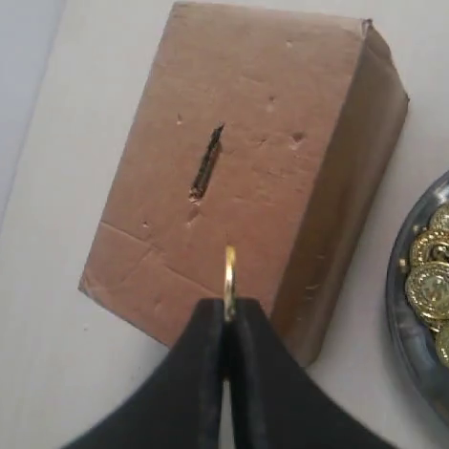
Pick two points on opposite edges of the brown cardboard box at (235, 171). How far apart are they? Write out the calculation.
Actual span ~ 16.4 cm
Endpoints: (129, 135), (365, 216)
Span in the image = sqrt((365 - 129)**2 + (216 - 135)**2) = 250 px
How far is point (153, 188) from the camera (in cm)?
28.9
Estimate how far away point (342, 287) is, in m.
0.325
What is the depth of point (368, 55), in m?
0.238
